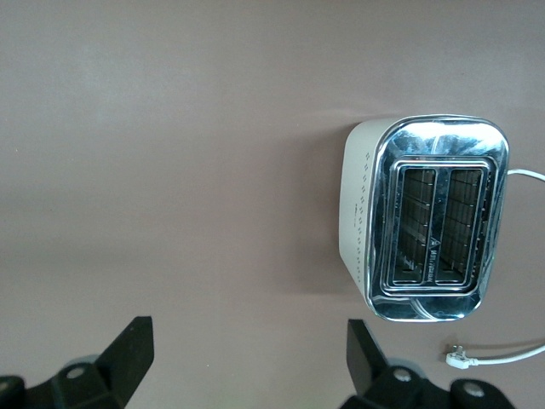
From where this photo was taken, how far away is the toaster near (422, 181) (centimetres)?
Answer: about 38.2 centimetres
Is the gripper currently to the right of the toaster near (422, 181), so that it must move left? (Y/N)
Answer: N
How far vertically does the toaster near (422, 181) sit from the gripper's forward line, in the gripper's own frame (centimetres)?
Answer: 6.3 centimetres up
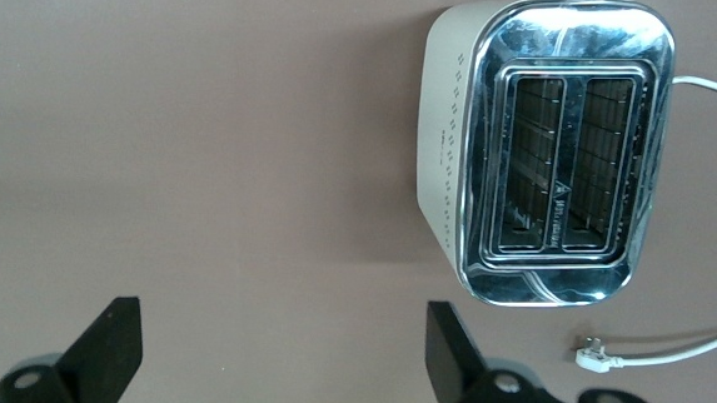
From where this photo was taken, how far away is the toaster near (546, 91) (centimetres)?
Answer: about 37.6 centimetres
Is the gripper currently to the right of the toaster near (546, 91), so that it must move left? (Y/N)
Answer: N
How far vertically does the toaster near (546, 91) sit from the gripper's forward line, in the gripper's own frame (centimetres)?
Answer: 6.8 centimetres up
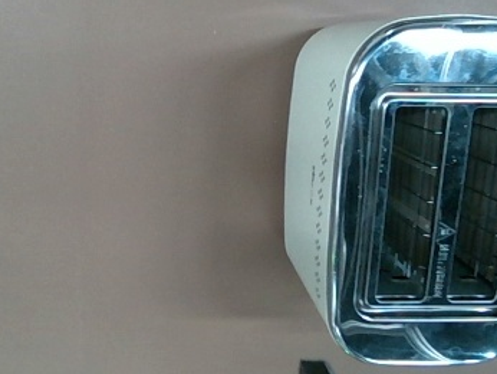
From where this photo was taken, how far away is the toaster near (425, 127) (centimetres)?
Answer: about 38.2 centimetres
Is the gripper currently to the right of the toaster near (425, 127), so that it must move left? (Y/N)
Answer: N
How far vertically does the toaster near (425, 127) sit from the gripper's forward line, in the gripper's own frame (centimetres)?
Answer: 6.3 centimetres up
